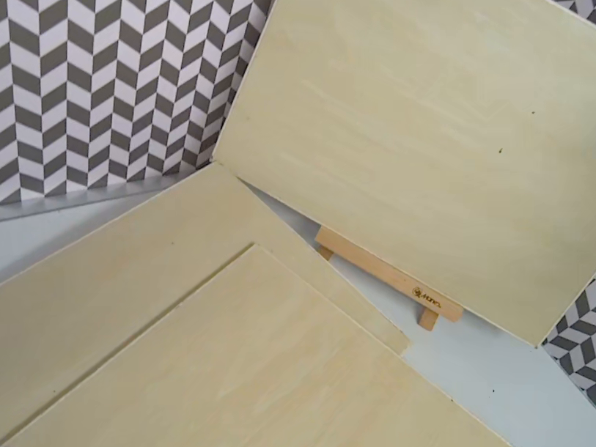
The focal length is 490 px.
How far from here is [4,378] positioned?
1.277 feet

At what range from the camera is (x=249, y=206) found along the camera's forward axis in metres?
0.59

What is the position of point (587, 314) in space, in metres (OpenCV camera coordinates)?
(0.392, 0.118, 0.746)

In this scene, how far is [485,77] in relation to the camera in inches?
21.90

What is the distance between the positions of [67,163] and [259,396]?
1.082ft

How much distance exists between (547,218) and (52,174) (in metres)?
0.56

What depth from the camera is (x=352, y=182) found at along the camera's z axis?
2.028 feet

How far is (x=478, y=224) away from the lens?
24.00 inches

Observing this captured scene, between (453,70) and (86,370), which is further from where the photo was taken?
(453,70)

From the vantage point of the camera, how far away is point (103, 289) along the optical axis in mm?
465

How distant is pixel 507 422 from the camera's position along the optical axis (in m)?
0.66

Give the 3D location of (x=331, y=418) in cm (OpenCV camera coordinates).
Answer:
(2.7, 16.1, 44.4)

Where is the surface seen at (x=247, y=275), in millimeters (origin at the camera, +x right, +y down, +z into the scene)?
(-55, 52, 518)

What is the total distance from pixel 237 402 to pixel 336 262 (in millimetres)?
293

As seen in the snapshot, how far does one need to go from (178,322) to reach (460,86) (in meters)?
0.38

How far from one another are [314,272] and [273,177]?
139 mm

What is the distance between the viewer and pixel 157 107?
1.872ft

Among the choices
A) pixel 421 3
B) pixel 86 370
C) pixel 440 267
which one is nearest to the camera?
pixel 86 370

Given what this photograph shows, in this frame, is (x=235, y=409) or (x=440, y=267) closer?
(x=235, y=409)

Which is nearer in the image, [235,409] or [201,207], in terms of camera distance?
[235,409]

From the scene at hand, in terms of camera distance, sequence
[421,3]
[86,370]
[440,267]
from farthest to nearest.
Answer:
1. [440,267]
2. [421,3]
3. [86,370]

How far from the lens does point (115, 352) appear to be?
0.43 meters

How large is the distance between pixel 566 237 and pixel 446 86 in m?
0.21
